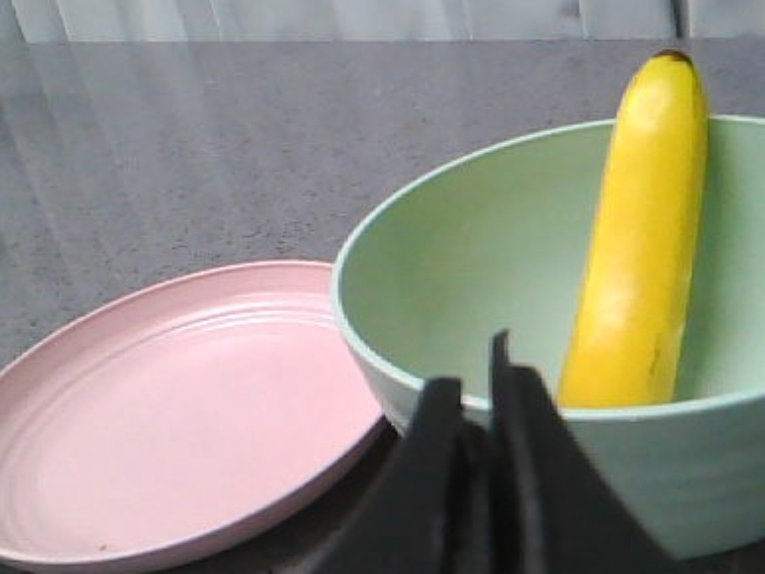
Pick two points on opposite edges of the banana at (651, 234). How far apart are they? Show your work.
True size ≈ 4.0 cm
Edges: (596, 225), (699, 242)
Apparent size = √((699 − 596)² + (242 − 225)²) = 104 px
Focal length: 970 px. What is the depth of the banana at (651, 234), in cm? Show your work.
Depth = focal length × true size / apparent size = 970 × 4.0 / 104 = 37.3 cm
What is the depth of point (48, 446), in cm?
42.8
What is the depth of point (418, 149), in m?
0.698
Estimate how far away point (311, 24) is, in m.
1.010
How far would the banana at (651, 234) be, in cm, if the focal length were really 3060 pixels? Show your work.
Depth = focal length × true size / apparent size = 3060 × 4.0 / 104 = 117.7 cm
